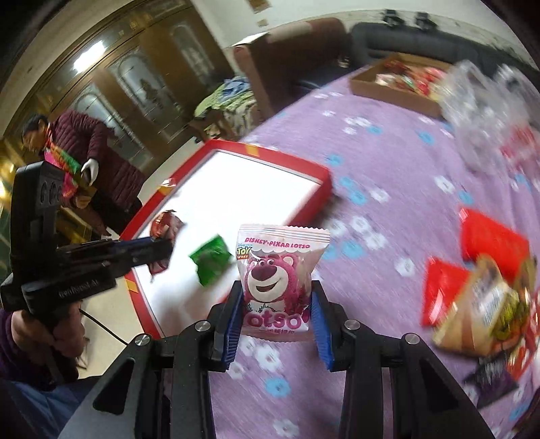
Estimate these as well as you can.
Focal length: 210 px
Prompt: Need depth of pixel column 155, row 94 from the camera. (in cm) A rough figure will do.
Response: 200

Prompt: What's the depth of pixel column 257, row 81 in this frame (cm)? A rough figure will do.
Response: 106

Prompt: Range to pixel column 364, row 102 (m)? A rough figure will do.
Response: 0.31

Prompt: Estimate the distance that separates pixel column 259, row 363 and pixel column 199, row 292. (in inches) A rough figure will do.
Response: 4

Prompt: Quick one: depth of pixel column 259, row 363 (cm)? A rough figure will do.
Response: 16

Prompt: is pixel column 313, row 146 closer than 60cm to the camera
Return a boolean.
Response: true

